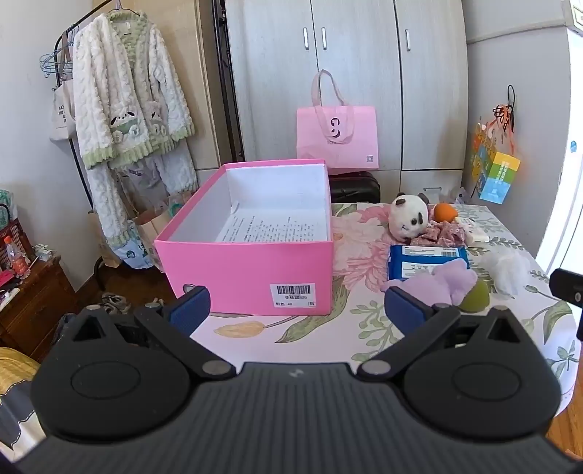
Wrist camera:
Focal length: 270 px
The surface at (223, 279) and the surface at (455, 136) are 122.3 cm apart.
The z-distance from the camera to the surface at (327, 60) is 95.0 cm.
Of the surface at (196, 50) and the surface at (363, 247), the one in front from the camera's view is the surface at (363, 247).
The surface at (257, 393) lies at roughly 5.0 cm from the camera.
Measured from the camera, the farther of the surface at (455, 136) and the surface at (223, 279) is the surface at (455, 136).
